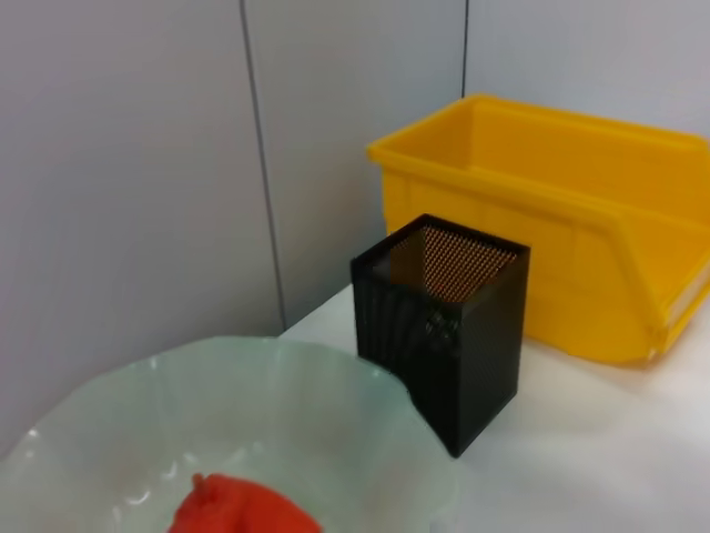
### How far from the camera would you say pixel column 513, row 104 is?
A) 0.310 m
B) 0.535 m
B)

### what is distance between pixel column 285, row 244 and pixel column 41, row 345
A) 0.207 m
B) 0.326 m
A)

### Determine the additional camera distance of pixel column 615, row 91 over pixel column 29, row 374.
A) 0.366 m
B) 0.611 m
A)

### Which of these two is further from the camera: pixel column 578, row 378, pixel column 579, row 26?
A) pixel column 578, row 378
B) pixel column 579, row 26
B)

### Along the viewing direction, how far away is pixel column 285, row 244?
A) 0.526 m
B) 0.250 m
A)

